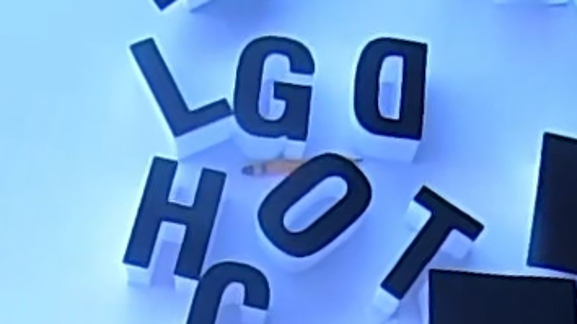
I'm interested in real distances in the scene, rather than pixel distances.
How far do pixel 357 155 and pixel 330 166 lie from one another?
0.052m

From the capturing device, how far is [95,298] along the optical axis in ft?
2.210

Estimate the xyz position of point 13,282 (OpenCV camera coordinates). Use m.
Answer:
(-0.193, 0.085, 0.670)

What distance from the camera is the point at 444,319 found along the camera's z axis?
64.1cm

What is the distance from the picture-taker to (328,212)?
673mm

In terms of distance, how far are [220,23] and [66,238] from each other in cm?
21.1

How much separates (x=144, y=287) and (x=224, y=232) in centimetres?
6.9

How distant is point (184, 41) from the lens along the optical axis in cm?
73.9

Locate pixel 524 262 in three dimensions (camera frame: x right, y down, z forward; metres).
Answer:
(0.166, 0.071, 0.677)

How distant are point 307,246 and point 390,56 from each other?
0.540ft

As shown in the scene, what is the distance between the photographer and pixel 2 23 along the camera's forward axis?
0.761m

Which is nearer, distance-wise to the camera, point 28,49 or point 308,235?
point 308,235

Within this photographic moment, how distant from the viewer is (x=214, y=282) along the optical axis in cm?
64.5

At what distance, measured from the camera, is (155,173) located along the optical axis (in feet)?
2.208

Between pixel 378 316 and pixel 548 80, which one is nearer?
pixel 378 316

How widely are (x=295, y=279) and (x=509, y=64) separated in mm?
255

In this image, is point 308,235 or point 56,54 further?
point 56,54

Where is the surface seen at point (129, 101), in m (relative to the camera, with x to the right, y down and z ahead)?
(-0.123, -0.047, 0.746)

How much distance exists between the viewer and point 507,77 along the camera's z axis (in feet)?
2.541

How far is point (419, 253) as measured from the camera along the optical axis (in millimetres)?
666
